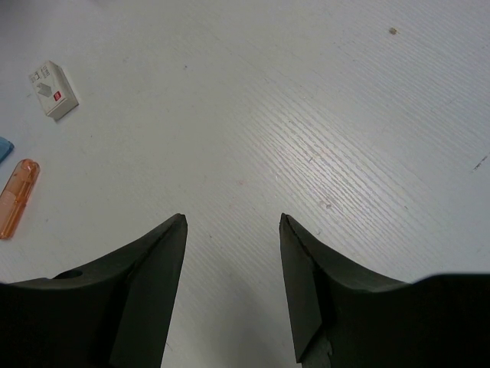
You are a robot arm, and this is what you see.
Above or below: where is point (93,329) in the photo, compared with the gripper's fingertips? Below.
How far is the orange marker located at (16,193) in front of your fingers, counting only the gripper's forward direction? 4.1in.
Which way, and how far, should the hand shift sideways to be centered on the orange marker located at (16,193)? 9.0in to the left.
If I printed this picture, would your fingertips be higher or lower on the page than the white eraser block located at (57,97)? Lower.
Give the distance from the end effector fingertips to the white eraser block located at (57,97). 10.4in.
